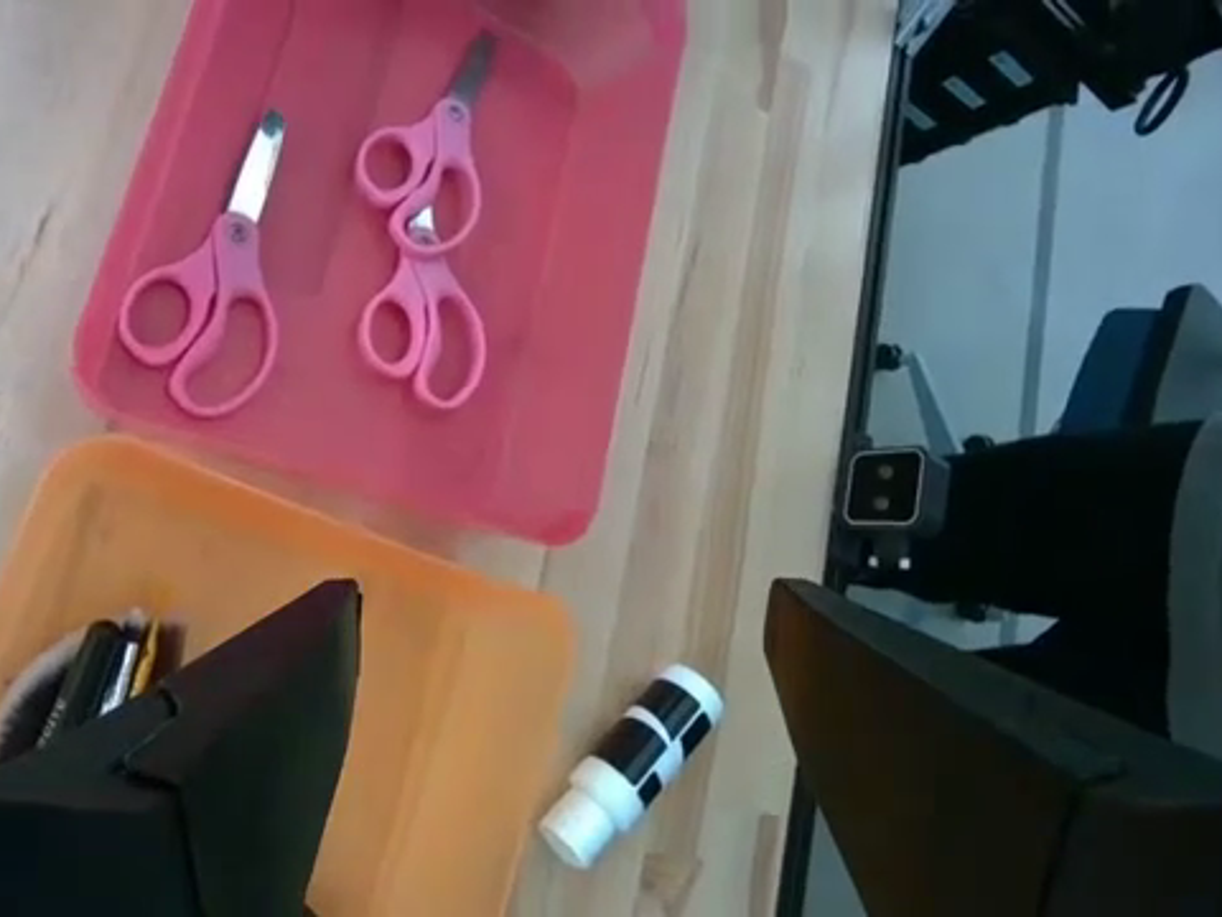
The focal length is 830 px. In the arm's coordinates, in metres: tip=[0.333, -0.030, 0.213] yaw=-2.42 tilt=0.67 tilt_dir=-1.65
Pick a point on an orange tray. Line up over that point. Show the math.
Orange tray: at (148, 536)
Going straight down, the gripper lands at: (221, 571)
Offset right in the picture: about -0.026 m
Offset up in the picture: about 0.013 m
Picture right, in the arm's axes = (cos(yaw), sin(yaw)) = (cos(-2.42), sin(-2.42)) = (-0.751, -0.661)
Picture up, in the arm's axes = (-sin(yaw), cos(yaw)) = (0.661, -0.751)
Move = offset right * picture right + offset up * picture up = -0.026 * (-0.751, -0.661) + 0.013 * (0.661, -0.751) = (0.028, 0.007) m
Goal = tip + move = (0.333, -0.030) + (0.028, 0.007) = (0.361, -0.023) m
Length of the move = sqrt(0.028^2 + 0.007^2) = 0.029 m
Already lined up (within 0.02 m)? 0.029 >= 0.02, so no
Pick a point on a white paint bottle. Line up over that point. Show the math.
White paint bottle: at (625, 775)
Going straight down, the gripper lands at: (221, 571)
Offset right in the picture: about 0.164 m
Offset up in the picture: about -0.090 m
Picture right, in the arm's axes = (cos(yaw), sin(yaw)) = (cos(-2.42), sin(-2.42)) = (-0.751, -0.661)
Picture up, in the arm's axes = (-sin(yaw), cos(yaw)) = (0.661, -0.751)
Move = offset right * picture right + offset up * picture up = 0.164 * (-0.751, -0.661) + (-0.090) * (0.661, -0.751) = (-0.183, -0.041) m
Goal = tip + move = (0.333, -0.030) + (-0.183, -0.041) = (0.150, -0.071) m
Length of the move = sqrt((-0.183)^2 + (-0.041)^2) = 0.188 m
Already lined up (within 0.02 m)? 0.188 >= 0.02, so no
